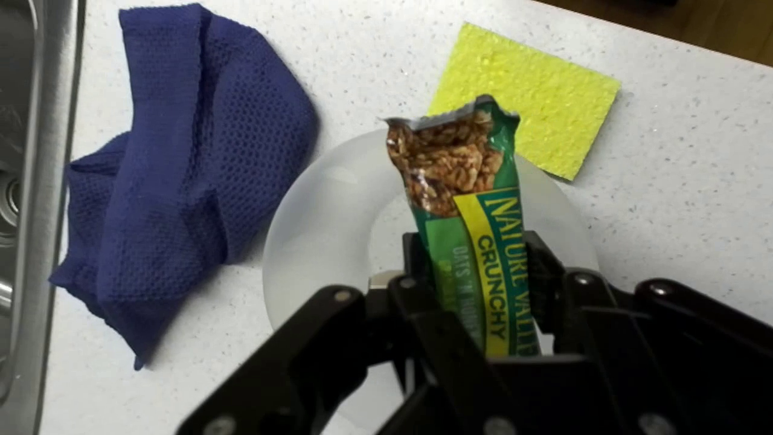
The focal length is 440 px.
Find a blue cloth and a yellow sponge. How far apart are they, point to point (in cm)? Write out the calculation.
Blue cloth: at (178, 189), depth ~ 32.1 cm
Yellow sponge: at (559, 94), depth ~ 30.1 cm
Gap across the image ~ 27.6 cm
Depth gap = 32.1 - 30.1 = 2.0 cm
Total distance = sqrt(gap across the image**2 + depth gap**2) = sqrt(27.6**2 + 2.0**2) = 27.7 cm
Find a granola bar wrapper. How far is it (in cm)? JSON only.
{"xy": [452, 148], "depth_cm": 15.3}
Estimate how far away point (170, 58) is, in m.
0.335
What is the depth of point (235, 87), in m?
0.324
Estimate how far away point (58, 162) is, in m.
0.386
